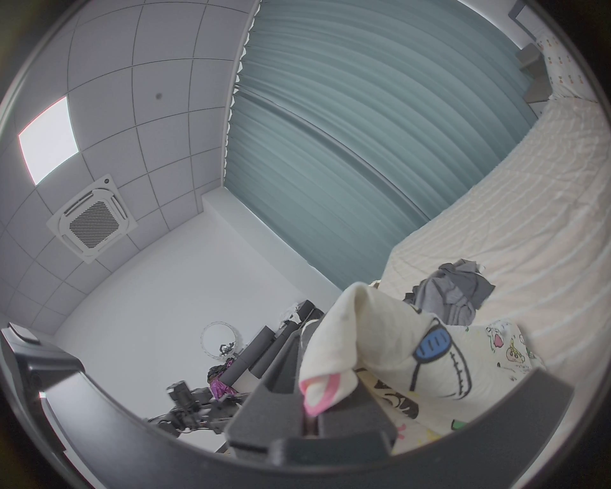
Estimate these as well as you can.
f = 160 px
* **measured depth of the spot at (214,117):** 63.0 inches
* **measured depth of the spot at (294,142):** 59.3 inches
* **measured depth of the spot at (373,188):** 52.9 inches
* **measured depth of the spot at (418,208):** 47.5 inches
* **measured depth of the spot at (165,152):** 54.8 inches
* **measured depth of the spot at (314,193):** 68.7 inches
